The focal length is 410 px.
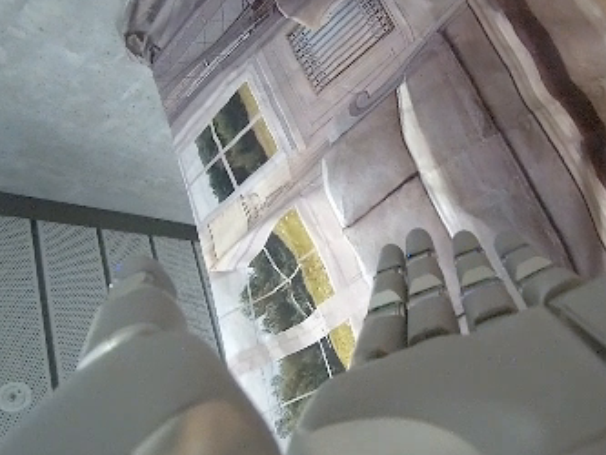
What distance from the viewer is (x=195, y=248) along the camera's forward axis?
1.990 metres

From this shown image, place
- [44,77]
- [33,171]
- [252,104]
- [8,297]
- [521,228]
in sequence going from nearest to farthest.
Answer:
[521,228], [252,104], [44,77], [8,297], [33,171]

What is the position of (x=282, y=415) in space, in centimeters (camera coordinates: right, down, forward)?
(-2.8, 30.2, 72.5)

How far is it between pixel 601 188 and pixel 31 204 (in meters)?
1.678

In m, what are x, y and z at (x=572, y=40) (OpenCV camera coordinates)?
(0.361, -0.232, 0.490)

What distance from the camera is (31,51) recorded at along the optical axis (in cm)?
115.4

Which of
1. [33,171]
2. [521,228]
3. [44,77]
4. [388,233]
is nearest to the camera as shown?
[521,228]

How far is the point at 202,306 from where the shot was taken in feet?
6.006

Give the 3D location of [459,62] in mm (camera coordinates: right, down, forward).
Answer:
(223, -215, 550)

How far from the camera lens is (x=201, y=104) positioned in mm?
988

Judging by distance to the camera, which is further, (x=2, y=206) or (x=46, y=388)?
(x=2, y=206)

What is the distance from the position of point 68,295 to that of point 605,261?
4.984 feet

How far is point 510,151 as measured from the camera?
490mm

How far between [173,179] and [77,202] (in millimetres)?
328

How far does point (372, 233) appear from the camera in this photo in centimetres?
59.5

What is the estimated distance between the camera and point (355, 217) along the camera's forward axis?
2.007 feet

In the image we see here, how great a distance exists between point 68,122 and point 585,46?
136.2cm

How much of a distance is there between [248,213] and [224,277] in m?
0.127

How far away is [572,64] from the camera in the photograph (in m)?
0.483

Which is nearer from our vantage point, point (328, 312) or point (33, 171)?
point (328, 312)

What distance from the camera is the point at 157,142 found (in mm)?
1567

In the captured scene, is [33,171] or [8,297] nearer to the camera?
[8,297]

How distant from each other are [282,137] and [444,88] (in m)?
0.364
